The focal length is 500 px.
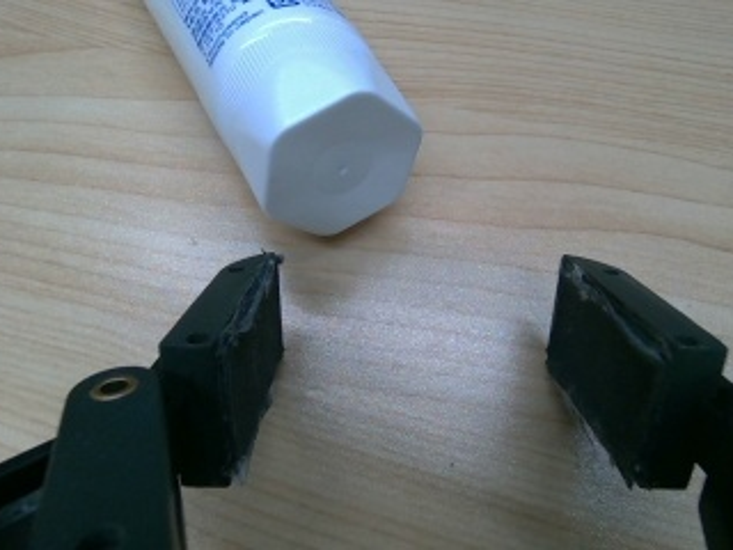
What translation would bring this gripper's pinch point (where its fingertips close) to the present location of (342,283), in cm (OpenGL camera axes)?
(-1.7, 0.5, -0.4)

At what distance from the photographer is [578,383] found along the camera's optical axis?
83mm

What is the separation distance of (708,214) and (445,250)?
6.9 centimetres

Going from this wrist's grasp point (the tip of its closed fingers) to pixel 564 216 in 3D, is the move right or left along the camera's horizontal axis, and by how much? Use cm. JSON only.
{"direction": "right", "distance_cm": 3.9}

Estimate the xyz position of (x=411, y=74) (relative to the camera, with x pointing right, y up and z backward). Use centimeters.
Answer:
(1.4, 6.1, -15.1)

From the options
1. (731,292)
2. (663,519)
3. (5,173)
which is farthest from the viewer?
(5,173)

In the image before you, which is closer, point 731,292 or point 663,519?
point 663,519

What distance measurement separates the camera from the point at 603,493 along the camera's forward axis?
9.4 cm

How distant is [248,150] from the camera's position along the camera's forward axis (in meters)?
0.097

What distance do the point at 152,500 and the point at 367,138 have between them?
72 mm

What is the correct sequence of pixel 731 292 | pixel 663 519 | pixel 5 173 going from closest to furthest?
pixel 663 519
pixel 731 292
pixel 5 173

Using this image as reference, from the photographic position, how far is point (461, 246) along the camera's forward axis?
0.121m

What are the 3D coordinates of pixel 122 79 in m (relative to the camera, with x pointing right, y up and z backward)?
(-0.074, 0.059, -0.151)

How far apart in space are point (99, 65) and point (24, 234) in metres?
0.063

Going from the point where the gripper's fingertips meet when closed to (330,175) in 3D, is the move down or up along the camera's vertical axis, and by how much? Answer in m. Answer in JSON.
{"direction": "up", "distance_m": 0.026}

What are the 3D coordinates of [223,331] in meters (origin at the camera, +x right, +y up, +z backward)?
(-0.019, -0.008, -0.068)

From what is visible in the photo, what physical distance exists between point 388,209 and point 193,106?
0.067 metres

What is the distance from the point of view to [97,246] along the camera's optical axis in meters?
0.122

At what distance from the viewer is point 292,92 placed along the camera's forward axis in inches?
3.57

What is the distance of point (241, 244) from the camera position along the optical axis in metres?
0.122

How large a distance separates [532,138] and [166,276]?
10.3cm

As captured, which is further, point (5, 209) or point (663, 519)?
point (5, 209)

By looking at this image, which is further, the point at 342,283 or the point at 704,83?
the point at 704,83

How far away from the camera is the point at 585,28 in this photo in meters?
0.162

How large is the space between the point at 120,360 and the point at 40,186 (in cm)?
5.8

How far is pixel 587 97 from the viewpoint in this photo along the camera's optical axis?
0.146m

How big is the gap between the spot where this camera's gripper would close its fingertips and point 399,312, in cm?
0.4
